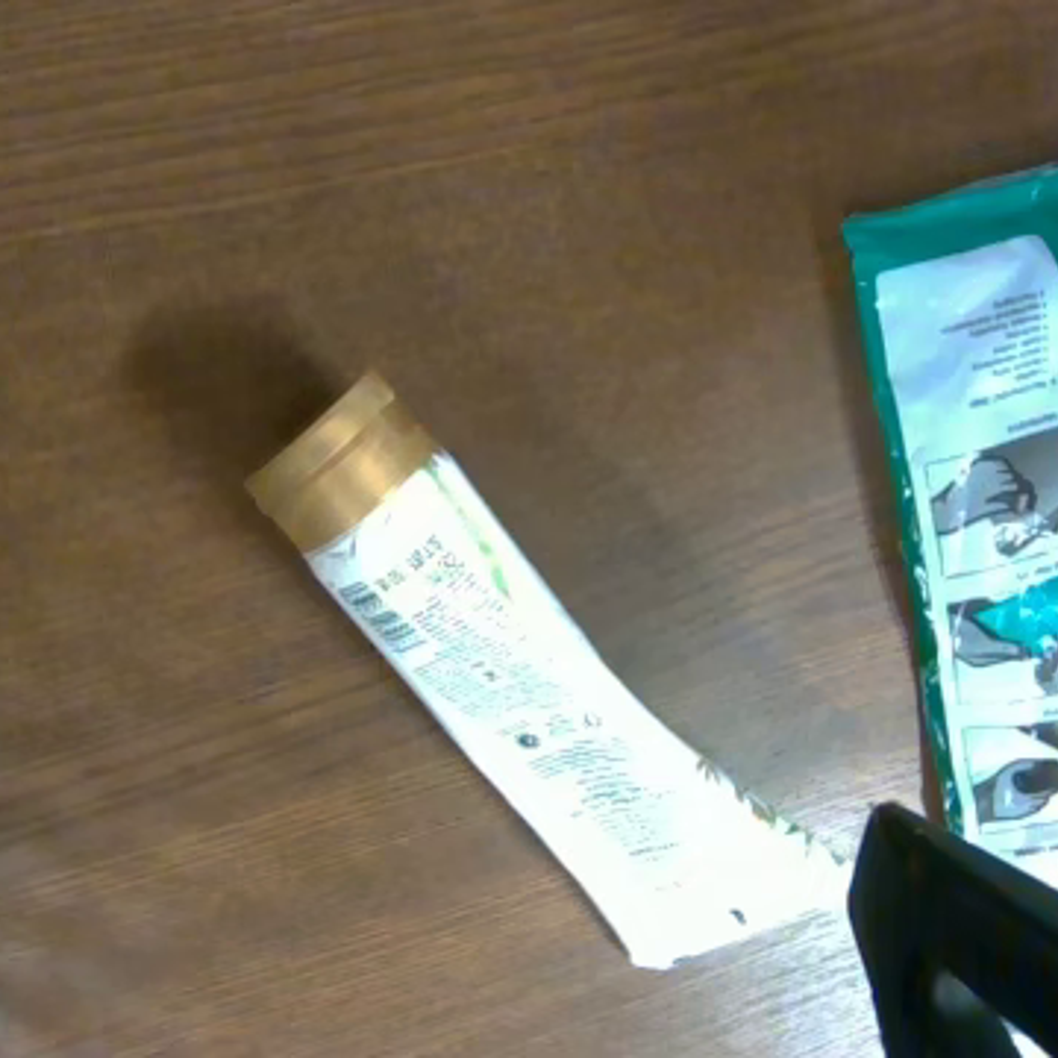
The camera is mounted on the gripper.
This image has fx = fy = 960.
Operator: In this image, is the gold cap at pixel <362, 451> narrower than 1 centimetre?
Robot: No.
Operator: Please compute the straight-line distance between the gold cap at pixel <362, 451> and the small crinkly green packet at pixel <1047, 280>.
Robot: approx 23.3 centimetres
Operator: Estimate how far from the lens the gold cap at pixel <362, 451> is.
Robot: 23.9 centimetres.
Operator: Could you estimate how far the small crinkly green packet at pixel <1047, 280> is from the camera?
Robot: It's about 30.1 centimetres away.
